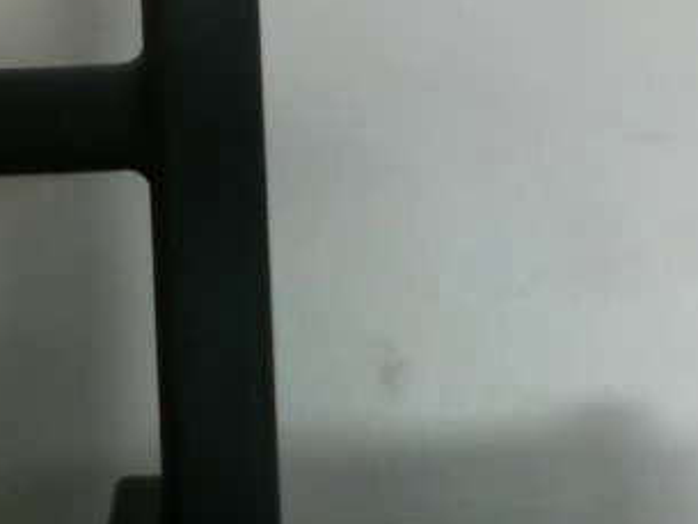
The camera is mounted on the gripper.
How far away does pixel (328, 24) sit from the point where this was shot? Use a full sentence. In camera coordinates, pixel (328, 24) has a depth of 243 millimetres.
Do you think pixel (561, 120) or the black bar handle @ (207, 259) is closer to the camera? Use a full sentence. Depth-wise, of pixel (561, 120) and the black bar handle @ (207, 259), the nearer is the black bar handle @ (207, 259).
how far between pixel (188, 239) and the black bar handle @ (207, 259)
Use a full sentence. Measured point to point, pixel (188, 239) and the black bar handle @ (207, 259) are 4 millimetres apart.
